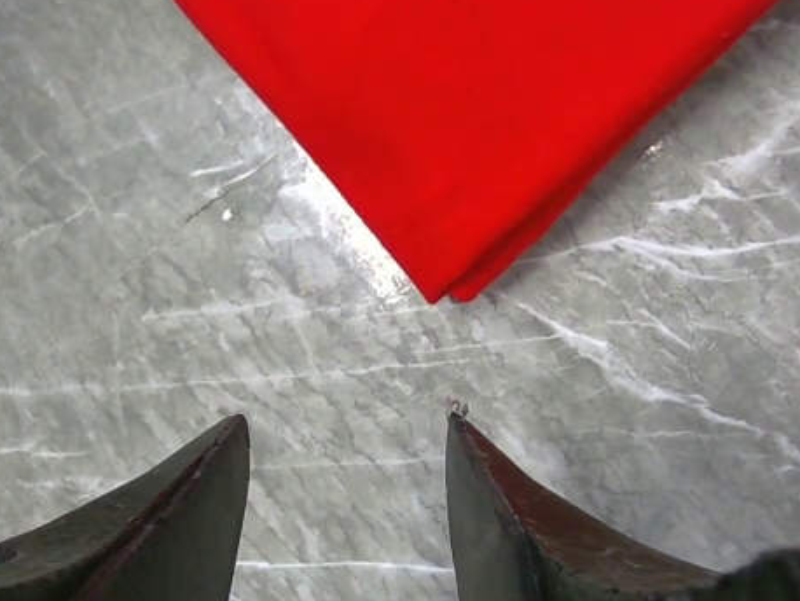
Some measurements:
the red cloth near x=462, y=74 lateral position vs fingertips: 3.2 centimeters to the right
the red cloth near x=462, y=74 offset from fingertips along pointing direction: 10.8 centimeters
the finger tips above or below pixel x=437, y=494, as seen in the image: above
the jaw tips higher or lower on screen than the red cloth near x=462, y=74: lower
